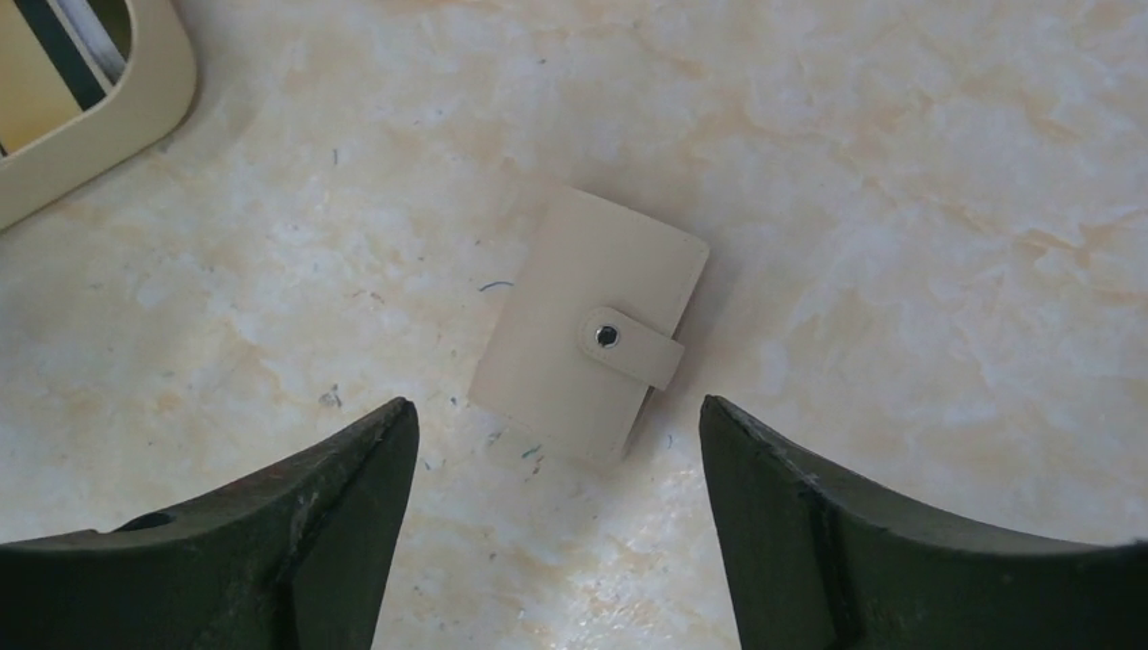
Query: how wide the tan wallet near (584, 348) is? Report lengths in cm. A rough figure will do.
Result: I'd put it at 8 centimetres.
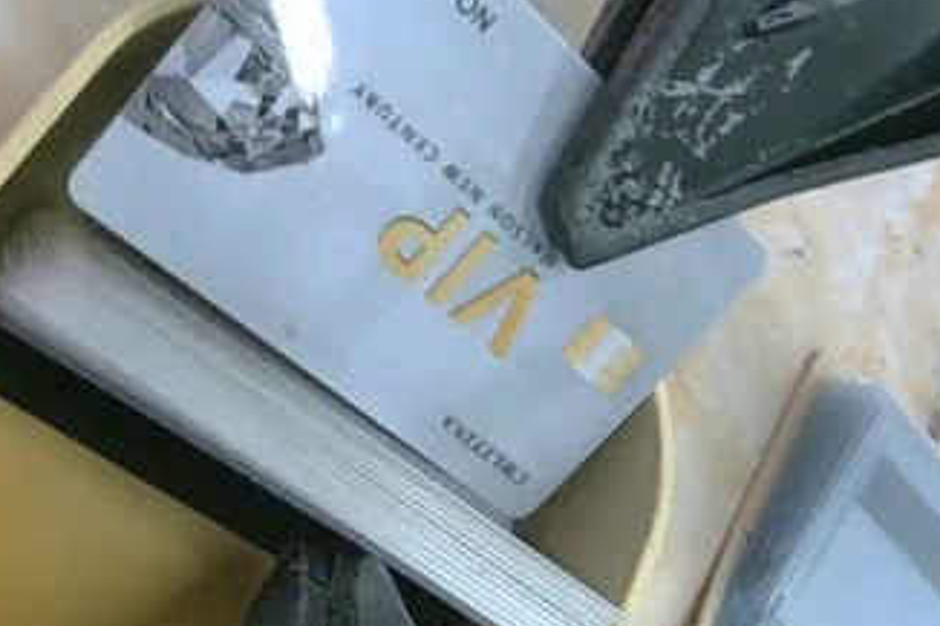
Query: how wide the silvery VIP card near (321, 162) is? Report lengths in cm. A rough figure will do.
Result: I'd put it at 5 centimetres.
